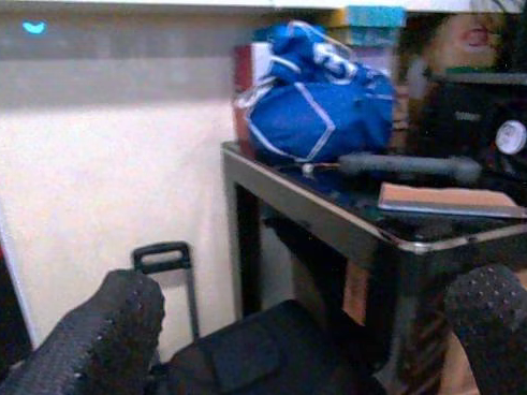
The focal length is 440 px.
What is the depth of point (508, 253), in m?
0.48
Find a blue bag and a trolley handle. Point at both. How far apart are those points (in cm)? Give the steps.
Blue bag: at (313, 101), depth ~ 73.1 cm
Trolley handle: at (163, 263), depth ~ 100.6 cm
Gap in the image plane ~ 42.9 cm
Depth gap = 100.6 - 73.1 = 27.5 cm
Straight-line distance = sqrt(gap in the image plane**2 + depth gap**2) = sqrt(42.9**2 + 27.5**2) = 51.0 cm
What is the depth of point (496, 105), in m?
0.65
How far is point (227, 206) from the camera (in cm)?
107.1
